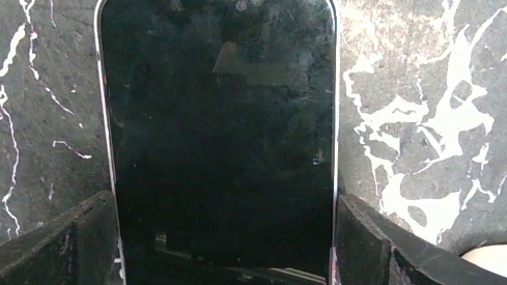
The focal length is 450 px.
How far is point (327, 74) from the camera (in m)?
0.132
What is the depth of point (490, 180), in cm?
15.1
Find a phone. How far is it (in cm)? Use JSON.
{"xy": [217, 48], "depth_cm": 13.1}
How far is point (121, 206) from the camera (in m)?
0.145
